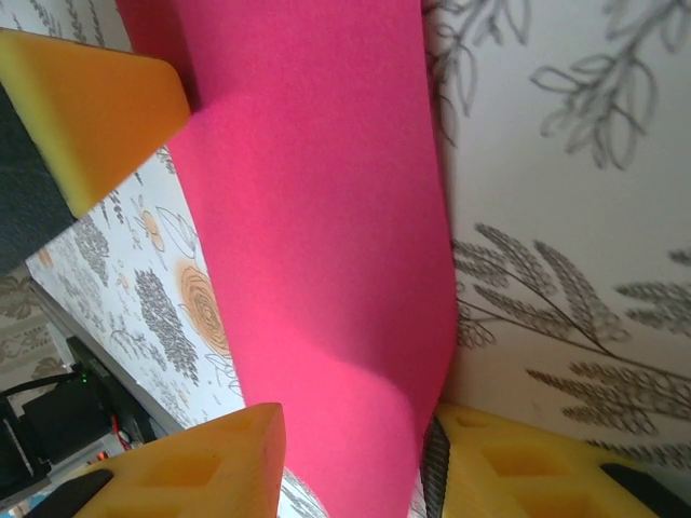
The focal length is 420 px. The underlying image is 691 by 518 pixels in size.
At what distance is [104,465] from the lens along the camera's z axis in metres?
0.063

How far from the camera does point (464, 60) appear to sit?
5.9cm

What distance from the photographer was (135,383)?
1.059ft

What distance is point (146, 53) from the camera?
11.2 centimetres

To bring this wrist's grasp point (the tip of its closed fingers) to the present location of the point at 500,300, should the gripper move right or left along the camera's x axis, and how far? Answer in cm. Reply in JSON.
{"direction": "right", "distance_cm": 2.4}

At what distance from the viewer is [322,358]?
11.1cm

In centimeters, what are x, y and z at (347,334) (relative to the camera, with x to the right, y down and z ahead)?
(0.0, 1.8, 9.9)

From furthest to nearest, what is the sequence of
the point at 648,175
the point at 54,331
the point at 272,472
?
the point at 54,331 > the point at 272,472 > the point at 648,175

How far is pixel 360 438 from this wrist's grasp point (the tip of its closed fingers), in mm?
24

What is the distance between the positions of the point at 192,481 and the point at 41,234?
0.057 metres

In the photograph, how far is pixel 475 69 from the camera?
0.191 feet

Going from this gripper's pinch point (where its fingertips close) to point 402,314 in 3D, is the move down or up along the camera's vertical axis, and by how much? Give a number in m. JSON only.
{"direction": "up", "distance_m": 0.024}

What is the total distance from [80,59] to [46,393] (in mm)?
408

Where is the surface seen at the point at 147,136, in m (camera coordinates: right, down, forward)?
(-0.045, -0.027, 0.093)

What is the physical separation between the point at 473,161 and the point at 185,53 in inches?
3.03

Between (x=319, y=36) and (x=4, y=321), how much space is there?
0.727 meters

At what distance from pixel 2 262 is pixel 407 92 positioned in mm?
85

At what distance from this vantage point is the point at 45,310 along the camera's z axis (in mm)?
588

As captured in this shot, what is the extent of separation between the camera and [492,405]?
7.9 cm

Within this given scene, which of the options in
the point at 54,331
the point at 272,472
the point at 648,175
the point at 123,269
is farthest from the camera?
the point at 54,331

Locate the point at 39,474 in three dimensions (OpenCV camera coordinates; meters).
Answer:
(-0.256, 0.179, 0.346)

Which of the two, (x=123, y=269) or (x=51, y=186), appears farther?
(x=123, y=269)

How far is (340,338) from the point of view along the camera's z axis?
101 millimetres

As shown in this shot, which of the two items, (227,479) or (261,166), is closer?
(227,479)

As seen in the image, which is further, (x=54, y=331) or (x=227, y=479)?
(x=54, y=331)

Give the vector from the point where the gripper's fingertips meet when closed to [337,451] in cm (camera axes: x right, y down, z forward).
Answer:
(-0.5, 2.2, 3.2)

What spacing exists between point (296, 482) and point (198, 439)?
0.107 metres
